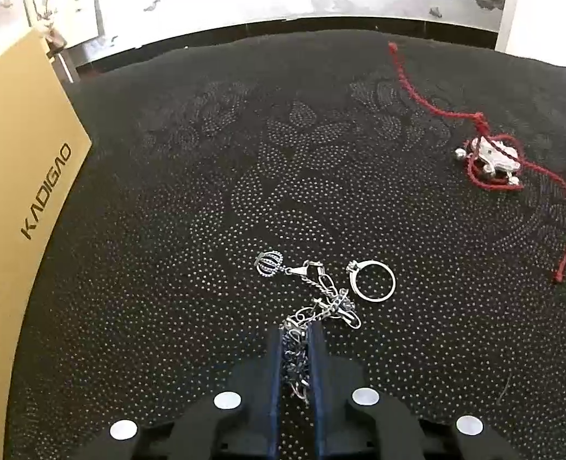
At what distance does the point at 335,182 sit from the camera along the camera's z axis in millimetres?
174

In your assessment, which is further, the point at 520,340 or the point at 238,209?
the point at 238,209

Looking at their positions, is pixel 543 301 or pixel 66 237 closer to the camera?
pixel 543 301

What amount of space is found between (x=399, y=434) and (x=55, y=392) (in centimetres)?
14.9

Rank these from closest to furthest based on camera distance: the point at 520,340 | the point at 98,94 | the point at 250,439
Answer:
1. the point at 250,439
2. the point at 520,340
3. the point at 98,94

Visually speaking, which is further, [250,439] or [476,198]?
[476,198]

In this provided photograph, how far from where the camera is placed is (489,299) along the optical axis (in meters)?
0.13

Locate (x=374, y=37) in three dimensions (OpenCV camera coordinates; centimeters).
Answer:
(9.2, -19.8, 29.2)

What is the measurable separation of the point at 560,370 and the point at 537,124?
0.633 feet

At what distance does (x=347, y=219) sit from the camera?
0.16m

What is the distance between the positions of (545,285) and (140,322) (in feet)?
0.64

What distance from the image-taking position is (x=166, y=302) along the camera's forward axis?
14.2 centimetres

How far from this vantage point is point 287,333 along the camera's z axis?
0.13 m

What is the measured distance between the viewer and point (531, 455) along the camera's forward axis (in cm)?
8.1

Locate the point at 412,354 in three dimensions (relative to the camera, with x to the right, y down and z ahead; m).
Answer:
(0.051, 0.048, 0.117)

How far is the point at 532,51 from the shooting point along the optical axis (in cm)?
82.7

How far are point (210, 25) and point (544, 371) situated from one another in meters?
1.57

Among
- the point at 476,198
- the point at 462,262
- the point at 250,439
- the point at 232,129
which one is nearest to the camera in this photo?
the point at 250,439

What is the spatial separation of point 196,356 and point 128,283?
5.3cm

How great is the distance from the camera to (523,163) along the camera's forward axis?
0.558ft

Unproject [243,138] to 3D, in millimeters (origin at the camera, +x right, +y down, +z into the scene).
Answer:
(-25, -58, 204)

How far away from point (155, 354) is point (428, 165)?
171 millimetres

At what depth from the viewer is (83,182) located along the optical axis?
0.657 ft
